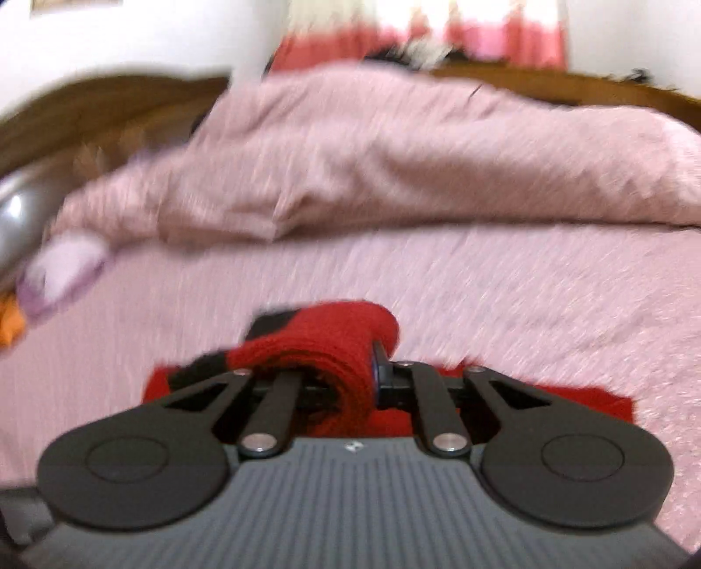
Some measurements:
- From the camera, how far is the wooden headboard at (110, 105)? A rough figure will do.
- about 1020 mm
- depth from camera for point (134, 53)
A rough figure will do.
- about 1076 mm
- which is nearer, point (111, 272) or point (529, 228)
- point (529, 228)
- What's the depth to point (498, 186)? A rough figure will do.
- about 471 mm
